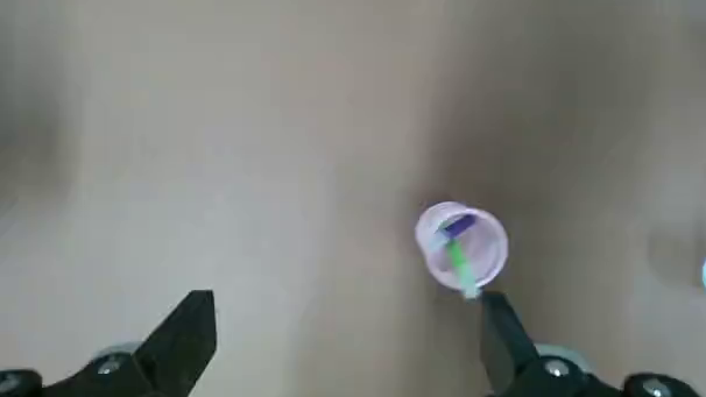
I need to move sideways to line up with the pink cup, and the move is 13.2 centimeters right.
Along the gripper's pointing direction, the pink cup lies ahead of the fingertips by 38.3 centimeters.
